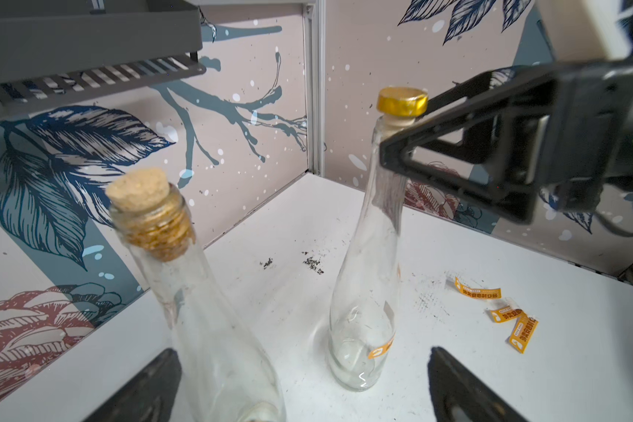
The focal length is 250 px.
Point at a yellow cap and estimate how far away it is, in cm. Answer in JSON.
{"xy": [403, 102], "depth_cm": 14.4}
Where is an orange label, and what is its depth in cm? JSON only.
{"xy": [472, 293], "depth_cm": 43.5}
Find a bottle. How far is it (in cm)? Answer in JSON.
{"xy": [366, 290], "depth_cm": 22.6}
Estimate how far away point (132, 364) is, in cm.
36.9
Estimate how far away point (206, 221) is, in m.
0.573
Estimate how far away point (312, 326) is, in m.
0.403
